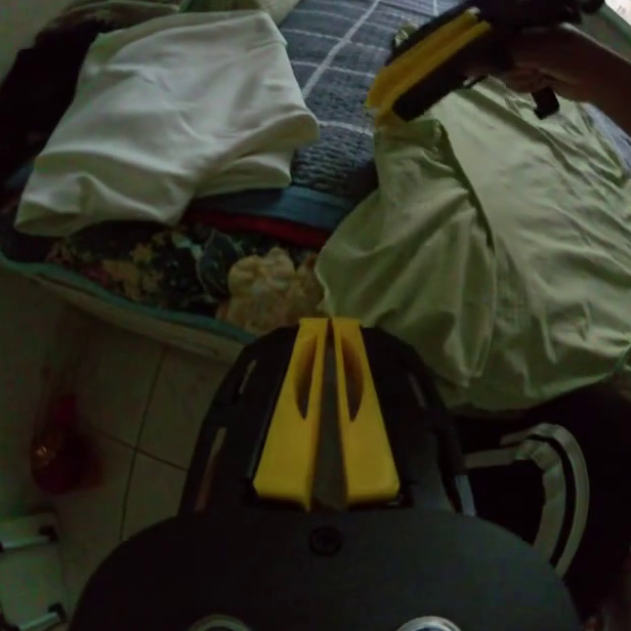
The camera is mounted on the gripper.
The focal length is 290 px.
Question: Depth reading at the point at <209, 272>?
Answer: 270 millimeters

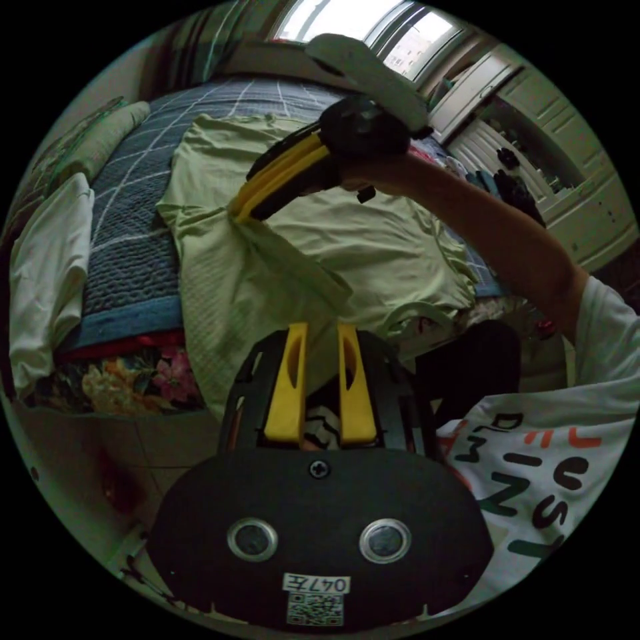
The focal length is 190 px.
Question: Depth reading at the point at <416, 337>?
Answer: 360 millimeters

